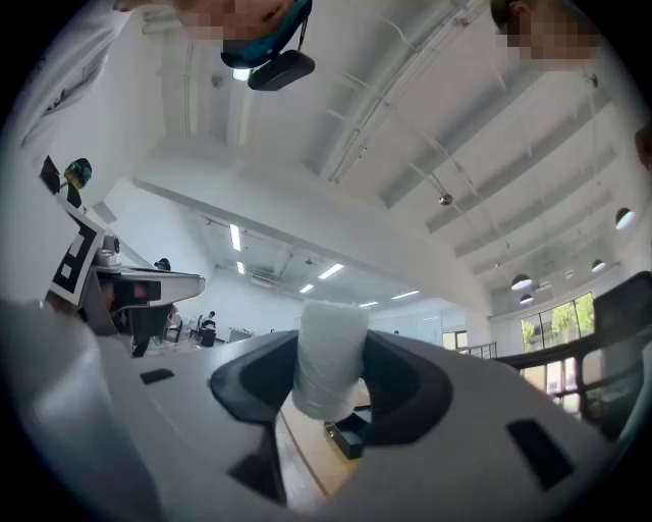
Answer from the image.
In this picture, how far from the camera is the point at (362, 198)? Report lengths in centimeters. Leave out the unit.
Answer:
258.3
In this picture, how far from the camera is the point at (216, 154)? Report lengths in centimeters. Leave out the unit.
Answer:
167.1
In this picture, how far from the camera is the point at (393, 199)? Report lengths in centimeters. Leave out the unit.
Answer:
264.2
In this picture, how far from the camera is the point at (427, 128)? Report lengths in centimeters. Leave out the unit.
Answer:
153.7
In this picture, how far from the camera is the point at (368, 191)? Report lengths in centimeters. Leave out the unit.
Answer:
269.5
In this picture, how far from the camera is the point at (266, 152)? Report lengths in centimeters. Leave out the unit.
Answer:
212.8
